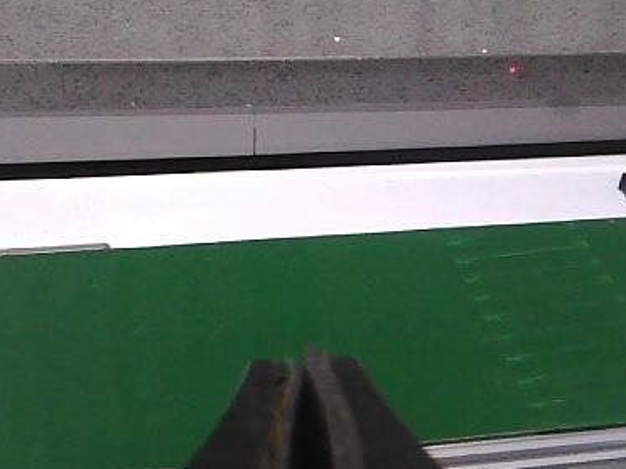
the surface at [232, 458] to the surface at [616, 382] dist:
340 mm.
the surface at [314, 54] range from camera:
596 mm.
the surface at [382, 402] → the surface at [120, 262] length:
356 mm.
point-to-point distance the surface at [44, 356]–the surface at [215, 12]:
356 mm.
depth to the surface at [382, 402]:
103 mm.
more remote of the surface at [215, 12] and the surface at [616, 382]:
The surface at [215, 12].
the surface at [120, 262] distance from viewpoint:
441 mm.
